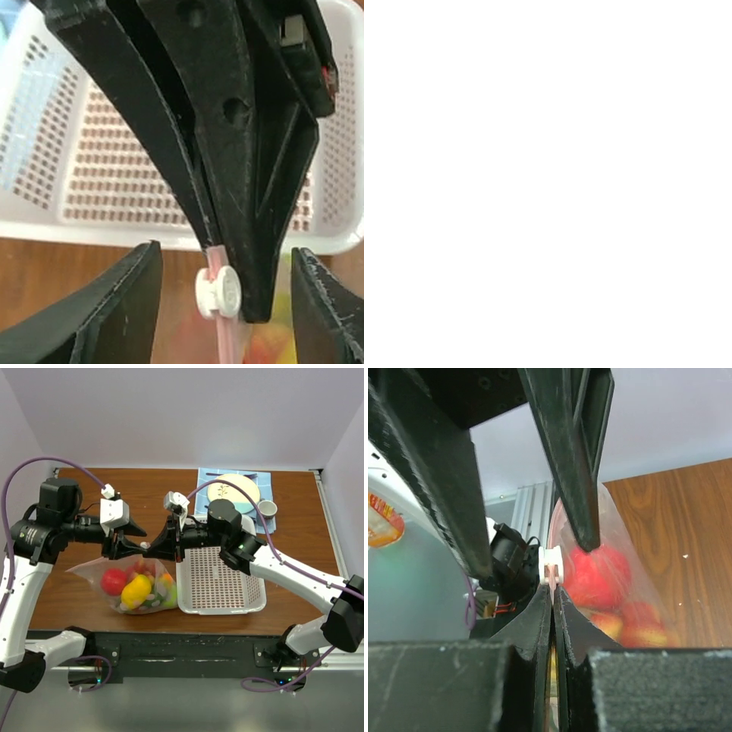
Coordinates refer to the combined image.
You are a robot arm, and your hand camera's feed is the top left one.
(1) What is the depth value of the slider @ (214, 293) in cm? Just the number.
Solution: 15.4
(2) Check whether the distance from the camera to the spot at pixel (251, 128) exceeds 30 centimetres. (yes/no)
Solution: No
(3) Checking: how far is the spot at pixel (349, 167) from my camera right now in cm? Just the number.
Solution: 43.5
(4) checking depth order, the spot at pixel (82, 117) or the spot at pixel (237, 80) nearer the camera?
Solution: spot at pixel (237, 80)
